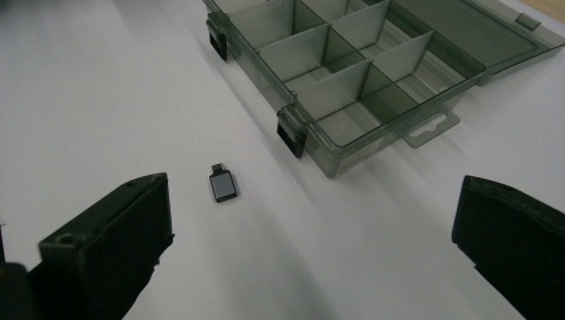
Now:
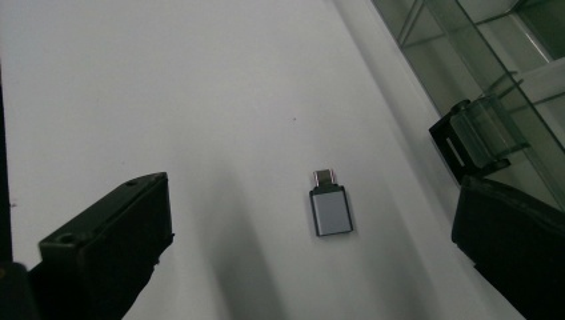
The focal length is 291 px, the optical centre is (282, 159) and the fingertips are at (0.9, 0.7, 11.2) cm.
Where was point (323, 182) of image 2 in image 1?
[217, 170]
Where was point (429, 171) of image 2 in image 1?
[282, 155]
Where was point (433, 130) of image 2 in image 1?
[278, 130]
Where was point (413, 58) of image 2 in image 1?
[266, 96]
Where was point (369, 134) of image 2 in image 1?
[245, 140]
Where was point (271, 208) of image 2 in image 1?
[186, 191]
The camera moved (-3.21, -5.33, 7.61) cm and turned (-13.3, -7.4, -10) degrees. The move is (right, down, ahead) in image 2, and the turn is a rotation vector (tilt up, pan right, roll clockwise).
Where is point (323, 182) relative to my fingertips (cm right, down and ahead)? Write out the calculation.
In image 1: (217, 170)
Lens distortion: small
Without the rotation = (217, 170) rotated by (13.3, 7.4, 10) degrees = (260, 94)
Parallax in y = 94 - 182 = -88 px
Pixels from centre = 94 - 159 = -65 px
Depth = (focal length * move down - pixels from centre * move ahead) / parallax = (291 * (-5.33) - (-65) * 7.61) / (-88) = (-1551.03 - (-494.65)) / (-88) = -1056.38 / (-88) = 12.0 cm
Right of the camera = (x - centre x) * depth / focal length = (323 - 282) * 12.0 / 291 = 1.7 cm
Down from the camera = (y - centre y) * depth / focal length = (182 - 159) * 12.0 / 291 = 0.9 cm
From the fingertips = (right, down, depth) - fingertips = (1.7, 0.9, 12.0) - (0.9, 0.7, 11.2) = (0.8, 0.2, 0.8) cm
Between the fingers? maybe
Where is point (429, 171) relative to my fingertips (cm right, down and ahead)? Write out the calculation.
In image 1: (282, 155)
Lens distortion: small
Without the rotation = (282, 155) rotated by (13.3, 7.4, 10) degrees = (327, 89)
Parallax in x = 327 - 429 = -102 px
Pixels from centre = 327 - 282 = 45 px
Depth = (focal length * move right - pixels from centre * move ahead) / parallax = (291 * (-3.21) - 45 * 7.61) / (-102) = (-934.11 - 342.45) / (-102) = -1276.56 / (-102) = 12.5 cm
Right of the camera = (x - centre x) * depth / focal length = (429 - 282) * 12.5 / 291 = 6.3 cm
Down from the camera = (y - centre y) * depth / focal length = (171 - 159) * 12.5 / 291 = 0.5 cm
From the fingertips = (right, down, depth) - fingertips = (6.3, 0.5, 12.5) - (0.9, 0.7, 11.2) = (5.4, -0.2, 1.3) cm
Between the fingers? no
